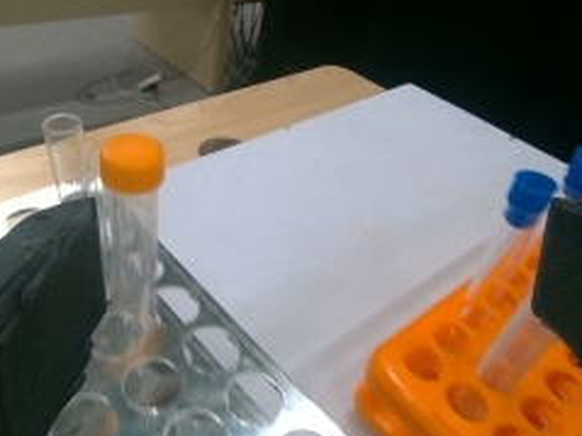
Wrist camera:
Is the orange screw cap located at x=130, y=149 less broad than 3 cm? Return a boolean.
Answer: True
To sit in the horizontal centre of the image, should the orange screw cap located at x=130, y=149 move right or left?
Answer: right
